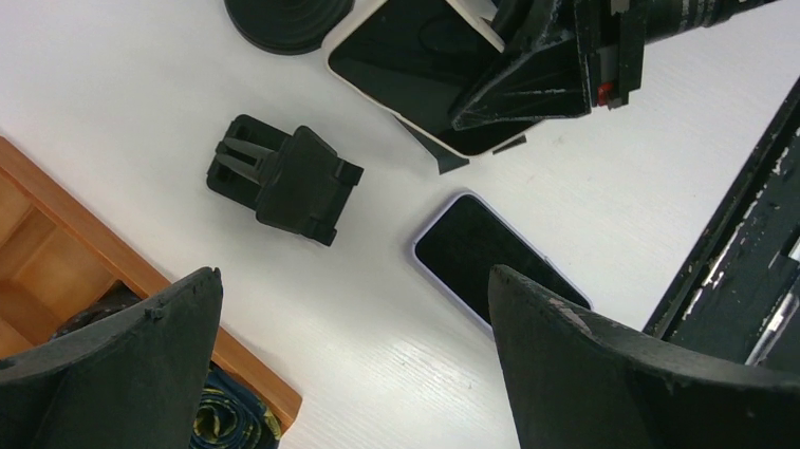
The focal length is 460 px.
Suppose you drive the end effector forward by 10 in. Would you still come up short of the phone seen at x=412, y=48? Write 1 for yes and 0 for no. 0
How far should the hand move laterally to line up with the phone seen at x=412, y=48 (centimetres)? It comes to 3 cm to the right.
